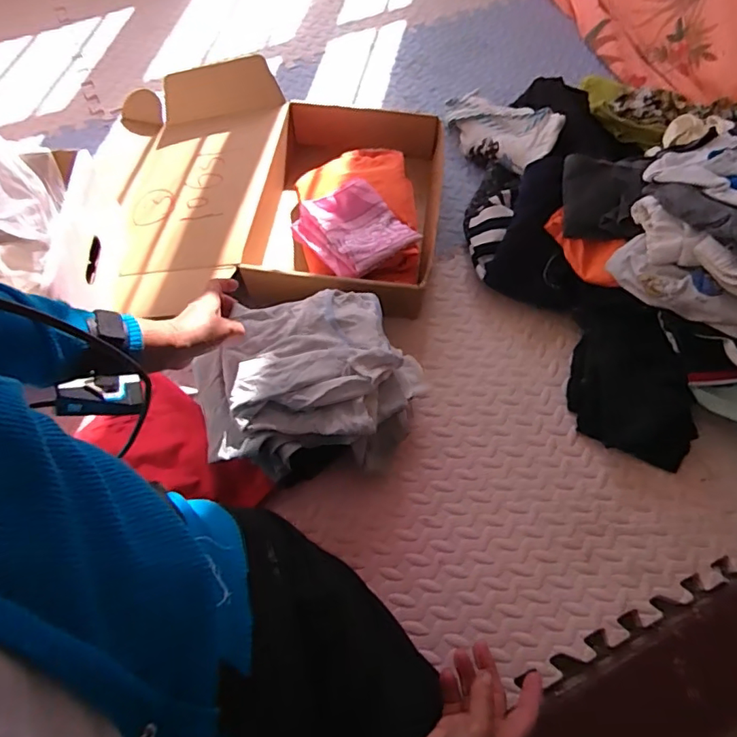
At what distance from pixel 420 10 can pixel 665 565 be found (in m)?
1.199

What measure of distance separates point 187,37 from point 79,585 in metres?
1.211

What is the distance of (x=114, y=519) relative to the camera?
293mm

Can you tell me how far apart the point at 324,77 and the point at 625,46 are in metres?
0.607

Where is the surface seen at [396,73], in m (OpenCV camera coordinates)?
(0.057, -0.609, 1.072)

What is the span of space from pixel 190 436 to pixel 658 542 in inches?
23.99

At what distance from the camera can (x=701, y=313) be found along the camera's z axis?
0.633m

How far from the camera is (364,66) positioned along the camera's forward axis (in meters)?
1.079

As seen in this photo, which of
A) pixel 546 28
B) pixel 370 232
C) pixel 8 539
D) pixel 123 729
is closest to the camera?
pixel 8 539

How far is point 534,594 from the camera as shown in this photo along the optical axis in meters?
0.613

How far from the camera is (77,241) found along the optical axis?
28.89 inches

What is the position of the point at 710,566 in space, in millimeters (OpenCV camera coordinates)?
(415, 240, 629)

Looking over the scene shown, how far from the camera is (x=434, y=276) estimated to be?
830 millimetres

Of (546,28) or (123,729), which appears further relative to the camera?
(546,28)

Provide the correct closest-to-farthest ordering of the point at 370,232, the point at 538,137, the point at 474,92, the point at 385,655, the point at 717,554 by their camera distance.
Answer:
the point at 385,655, the point at 717,554, the point at 370,232, the point at 538,137, the point at 474,92

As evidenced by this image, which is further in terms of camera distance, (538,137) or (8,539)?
(538,137)

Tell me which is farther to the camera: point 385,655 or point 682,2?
point 682,2

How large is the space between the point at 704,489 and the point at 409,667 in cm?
45.2

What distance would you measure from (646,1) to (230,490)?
124.2 centimetres

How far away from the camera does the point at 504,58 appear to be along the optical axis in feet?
3.494

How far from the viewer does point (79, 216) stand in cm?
72.5

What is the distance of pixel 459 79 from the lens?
105.2 cm

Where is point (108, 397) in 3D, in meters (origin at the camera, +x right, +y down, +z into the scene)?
(-0.234, 0.026, 0.466)
